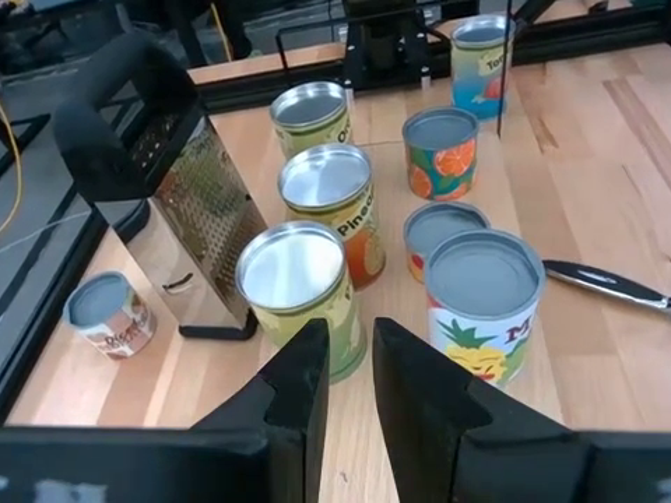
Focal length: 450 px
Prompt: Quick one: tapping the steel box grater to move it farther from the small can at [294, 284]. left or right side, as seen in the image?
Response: right

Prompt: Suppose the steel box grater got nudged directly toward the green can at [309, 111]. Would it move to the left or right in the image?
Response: right

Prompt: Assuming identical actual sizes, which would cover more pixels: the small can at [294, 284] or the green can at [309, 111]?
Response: the small can

